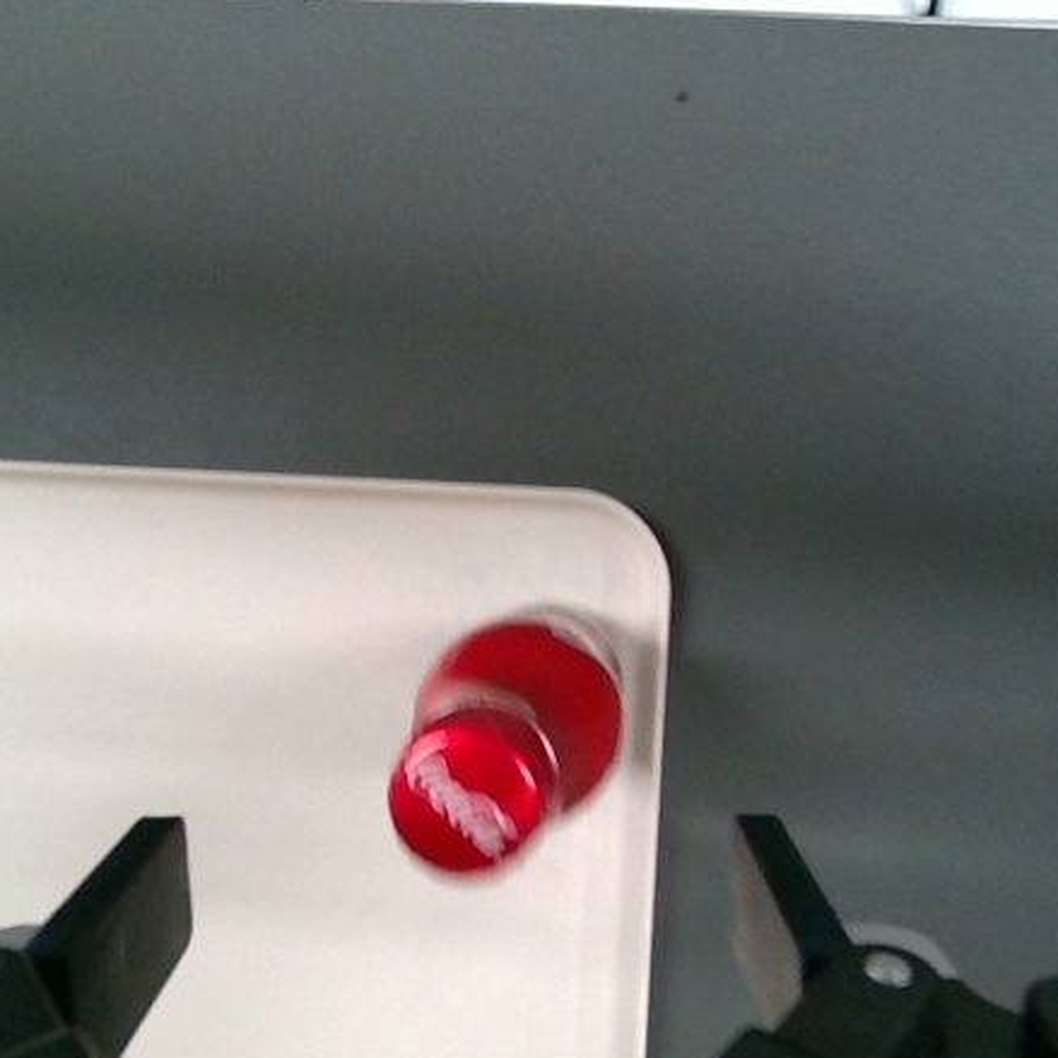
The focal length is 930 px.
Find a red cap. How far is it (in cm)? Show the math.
Pixel: (473, 782)
Edge pixels: (410, 848), (533, 726)
Span in pixels = sqrt((533 - 410)^2 + (848 - 726)^2) = 173 px
Physical span: about 3.4 cm
Distance = focal length * physical span / span in pixels = 930 * 3.4 / 173 = 18.3 cm
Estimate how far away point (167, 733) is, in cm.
35.2
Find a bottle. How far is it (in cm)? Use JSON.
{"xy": [514, 726], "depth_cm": 18.9}
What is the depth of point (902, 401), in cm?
33.4
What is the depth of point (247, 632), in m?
0.351
